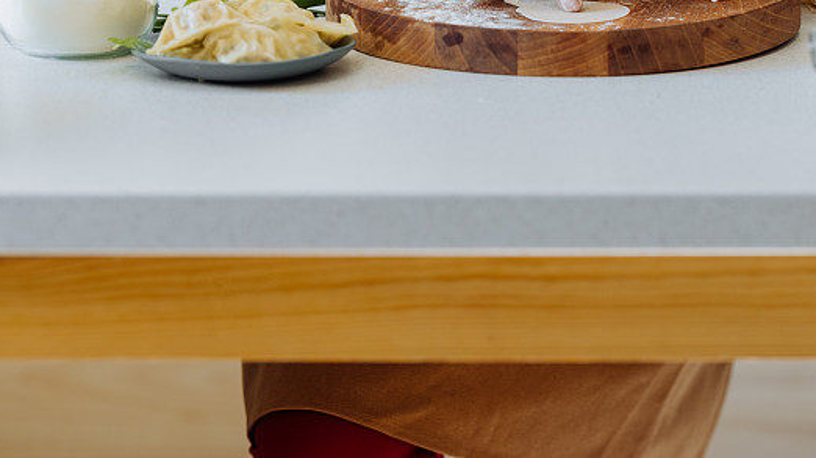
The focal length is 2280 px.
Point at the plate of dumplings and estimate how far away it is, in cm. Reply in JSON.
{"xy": [246, 41], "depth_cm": 153.6}
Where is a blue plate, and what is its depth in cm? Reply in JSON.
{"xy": [243, 69], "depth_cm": 152.0}
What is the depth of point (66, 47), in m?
1.595
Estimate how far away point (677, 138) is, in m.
1.445
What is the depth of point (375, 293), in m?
1.436
